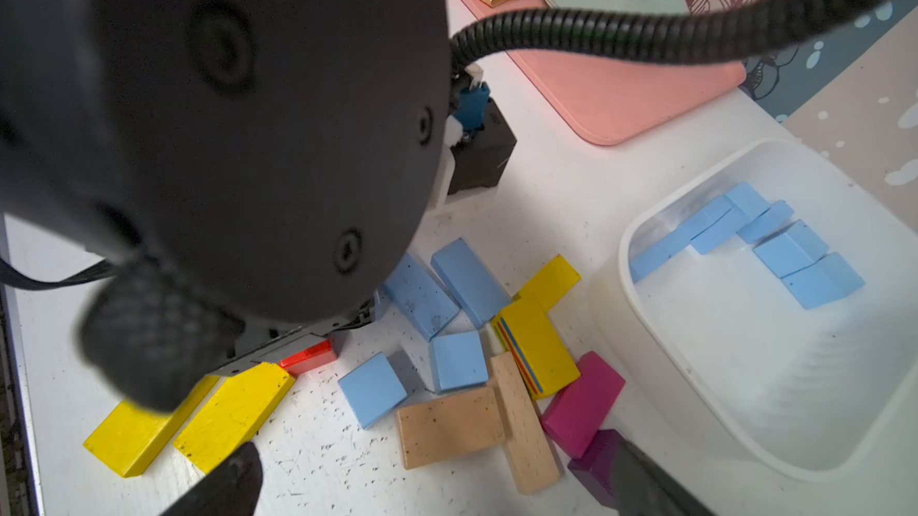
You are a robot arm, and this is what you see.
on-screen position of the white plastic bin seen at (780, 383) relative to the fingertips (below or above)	above
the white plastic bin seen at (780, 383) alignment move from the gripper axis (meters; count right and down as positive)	[0.259, 0.109]
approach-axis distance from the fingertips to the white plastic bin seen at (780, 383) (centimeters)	13.7
